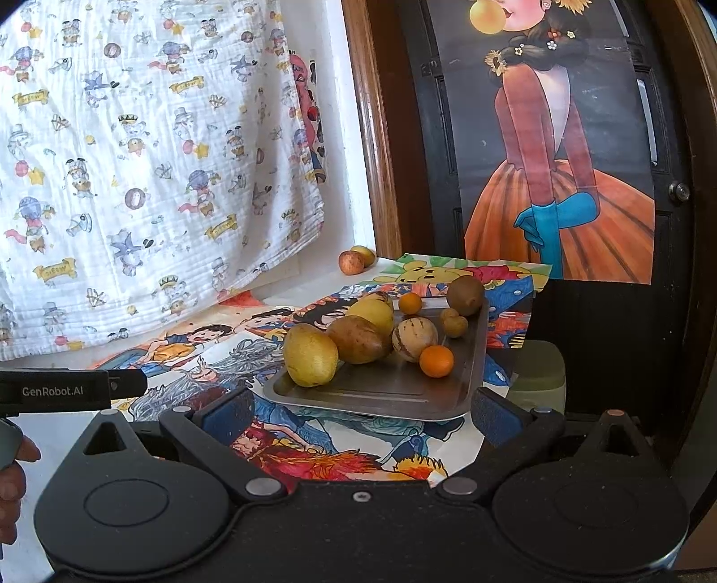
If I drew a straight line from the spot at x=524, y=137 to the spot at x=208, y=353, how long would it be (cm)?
around 92.7 centimetres
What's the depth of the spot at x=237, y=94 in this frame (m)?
around 0.527 metres
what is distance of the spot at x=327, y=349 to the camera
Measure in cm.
around 32.8 centimetres
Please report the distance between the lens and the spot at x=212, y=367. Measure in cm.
around 39.2 centimetres
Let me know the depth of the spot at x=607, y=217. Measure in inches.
around 28.4 inches
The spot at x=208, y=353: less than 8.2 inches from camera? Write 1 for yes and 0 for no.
0
